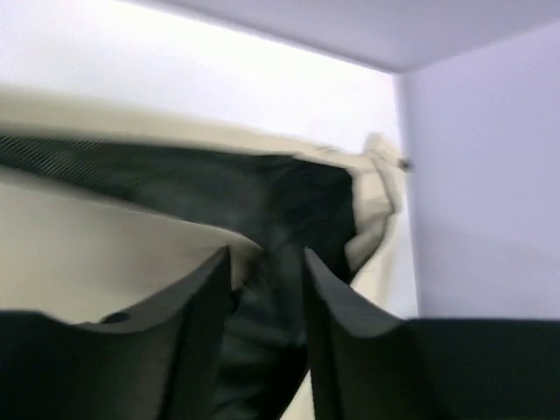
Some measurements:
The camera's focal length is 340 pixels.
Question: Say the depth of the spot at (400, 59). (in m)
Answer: 0.600

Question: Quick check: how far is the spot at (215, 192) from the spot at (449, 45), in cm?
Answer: 46.7

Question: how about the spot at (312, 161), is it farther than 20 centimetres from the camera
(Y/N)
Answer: Y

